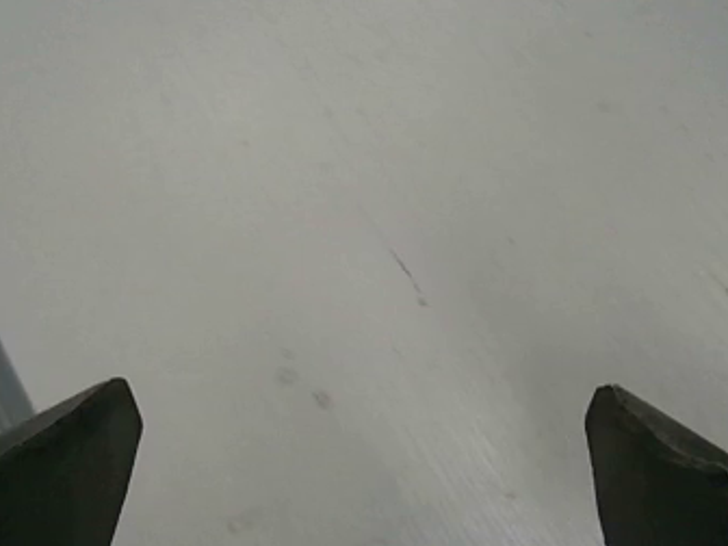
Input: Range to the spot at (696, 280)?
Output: 243 mm
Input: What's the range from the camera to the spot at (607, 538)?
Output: 135 mm
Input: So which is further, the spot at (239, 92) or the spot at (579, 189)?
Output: The spot at (239, 92)
